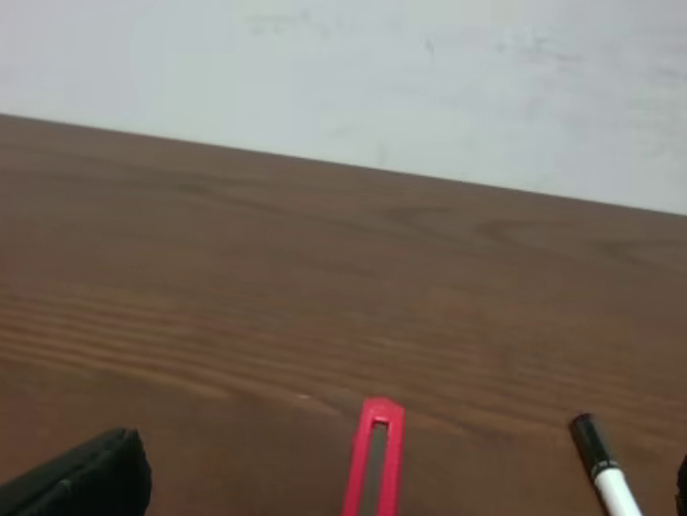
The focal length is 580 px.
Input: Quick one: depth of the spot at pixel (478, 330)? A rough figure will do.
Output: 40 centimeters.
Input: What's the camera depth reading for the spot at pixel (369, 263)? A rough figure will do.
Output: 47 centimeters.
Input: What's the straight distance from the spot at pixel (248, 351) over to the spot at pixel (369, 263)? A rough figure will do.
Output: 14 centimeters.
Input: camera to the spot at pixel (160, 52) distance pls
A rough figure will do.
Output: 62 centimeters.
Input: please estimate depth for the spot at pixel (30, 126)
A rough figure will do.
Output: 67 centimeters.
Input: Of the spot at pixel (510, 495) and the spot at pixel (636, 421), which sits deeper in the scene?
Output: The spot at pixel (636, 421).
